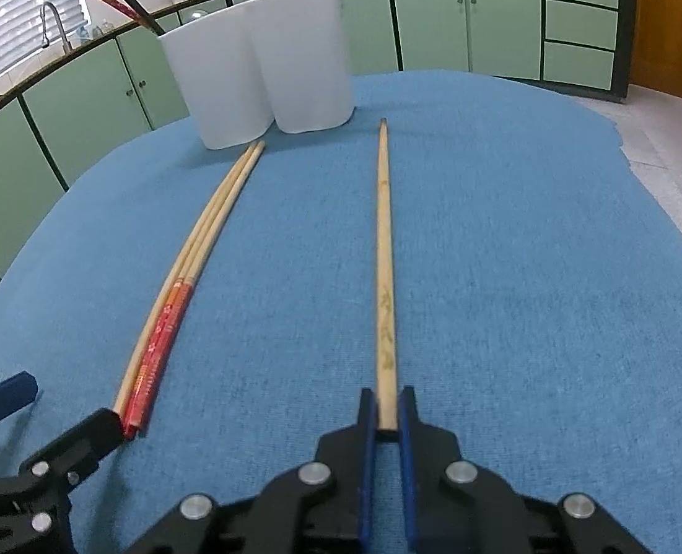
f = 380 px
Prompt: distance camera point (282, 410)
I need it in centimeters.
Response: ~13.2 centimeters

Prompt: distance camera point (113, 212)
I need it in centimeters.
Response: ~29.1 centimeters

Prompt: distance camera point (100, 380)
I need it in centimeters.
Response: ~16.1 centimeters

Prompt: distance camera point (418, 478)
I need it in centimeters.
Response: ~7.2 centimeters

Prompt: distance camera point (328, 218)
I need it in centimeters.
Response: ~20.6 centimeters

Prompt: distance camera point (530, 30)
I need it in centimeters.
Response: ~136.0 centimeters

